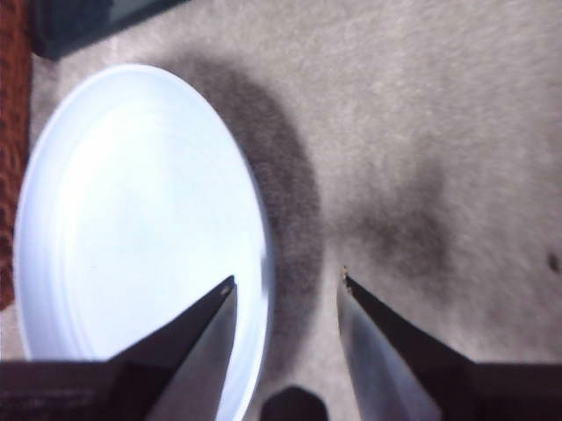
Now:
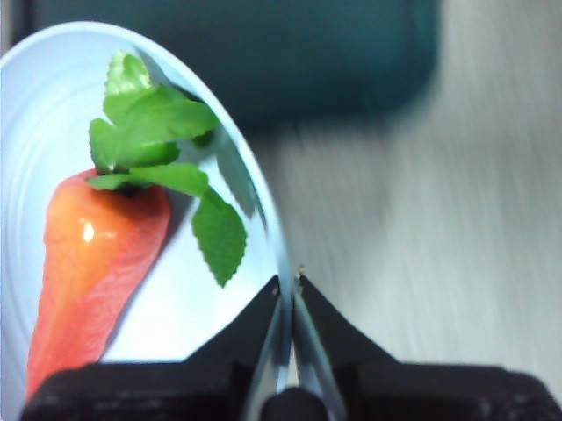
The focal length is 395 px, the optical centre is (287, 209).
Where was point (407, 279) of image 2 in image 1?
[384, 103]
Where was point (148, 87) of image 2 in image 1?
out of view
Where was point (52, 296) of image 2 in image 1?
out of view
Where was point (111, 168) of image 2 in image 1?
out of view
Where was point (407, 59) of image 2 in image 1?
out of view
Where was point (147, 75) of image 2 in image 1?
out of view
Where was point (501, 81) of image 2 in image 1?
out of view
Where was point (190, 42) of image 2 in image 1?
out of view
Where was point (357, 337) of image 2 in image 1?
on the gripper
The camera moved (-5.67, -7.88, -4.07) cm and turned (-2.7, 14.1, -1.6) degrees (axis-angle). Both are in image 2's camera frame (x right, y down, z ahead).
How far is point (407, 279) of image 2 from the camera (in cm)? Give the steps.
In image 1: (384, 103)
Lens distortion: small
With the camera's turn undone = (384, 103) rotated by (2.7, -14.1, 1.6) degrees = (289, 88)
Disparity in y = 88 - 279 = -191 px
Pixels from centre = 88 - 209 = -121 px
Depth = (focal length * move down - pixels from centre * move ahead) / disparity = (395 * (-7.88) - (-121) * (-4.07)) / (-191) = (-3112.6 - 492.47) / (-191) = -3605.07 / (-191) = 18.9 cm
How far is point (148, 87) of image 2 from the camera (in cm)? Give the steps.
In image 1: out of view, so can't triangulate
Depth by eye: about 15.0 cm
